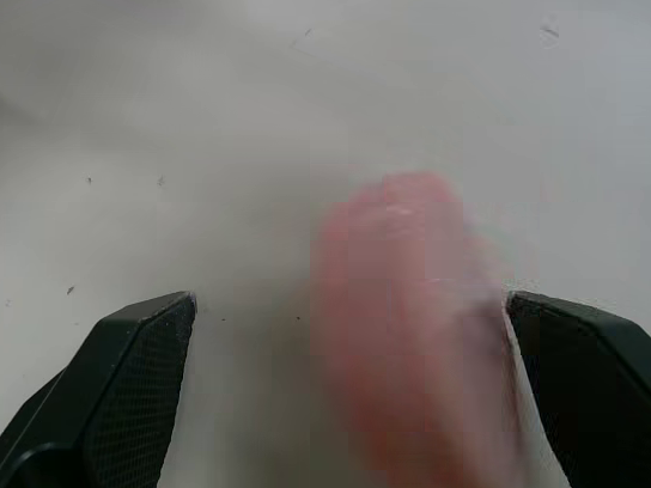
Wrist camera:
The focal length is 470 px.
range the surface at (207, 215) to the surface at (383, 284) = 2.1 in
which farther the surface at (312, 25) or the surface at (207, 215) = The surface at (312, 25)
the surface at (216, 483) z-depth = 3.4 in
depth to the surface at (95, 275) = 4.2 in
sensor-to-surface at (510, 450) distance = 3.3 in
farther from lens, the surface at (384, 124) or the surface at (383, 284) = The surface at (384, 124)
